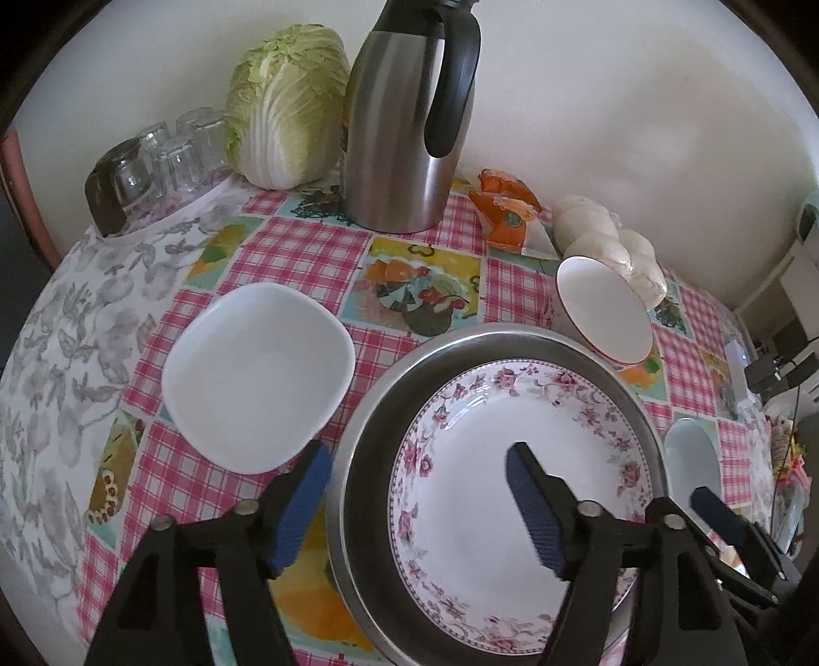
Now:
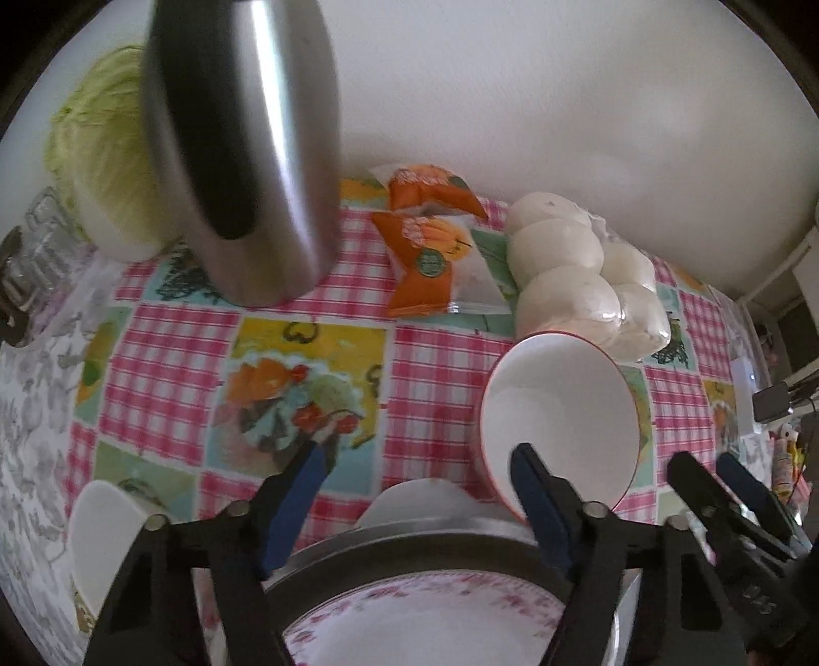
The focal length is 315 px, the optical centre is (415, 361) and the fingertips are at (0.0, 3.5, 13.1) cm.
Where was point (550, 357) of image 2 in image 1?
[589, 271]
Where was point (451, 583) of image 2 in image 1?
[548, 384]
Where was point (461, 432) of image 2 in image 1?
[532, 323]
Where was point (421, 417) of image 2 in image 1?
[507, 309]
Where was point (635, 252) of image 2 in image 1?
[639, 236]
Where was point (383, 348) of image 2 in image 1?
[479, 267]
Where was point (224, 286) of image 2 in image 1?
[359, 215]
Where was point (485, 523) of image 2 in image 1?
[569, 342]
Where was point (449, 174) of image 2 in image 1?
[516, 178]
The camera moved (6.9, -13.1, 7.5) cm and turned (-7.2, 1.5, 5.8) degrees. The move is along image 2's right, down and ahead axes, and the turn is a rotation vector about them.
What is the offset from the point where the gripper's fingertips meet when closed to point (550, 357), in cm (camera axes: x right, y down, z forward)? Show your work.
Match in image 1: (589, 271)
Lens distortion: too large to triangulate
Estimated depth ≈ 17.8 cm
Right of the camera ≈ 8.2 cm
Down from the camera ≈ -0.2 cm
Offset = (right, down, depth) - fingertips = (8.2, -0.2, 17.8) - (0.0, 3.5, 13.1) = (8.2, -3.7, 4.7) cm
Between the fingers? no
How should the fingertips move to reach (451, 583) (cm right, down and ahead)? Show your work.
Match in image 1: (548, 384)
Lens distortion: too large to triangulate
Estimated depth ≈ 13.0 cm
Right of the camera ≈ 1.9 cm
Down from the camera ≈ 11.2 cm
Offset = (right, down, depth) - fingertips = (1.9, 11.2, 13.0) - (0.0, 3.5, 13.1) = (1.9, 7.7, -0.1) cm
Between the fingers? no
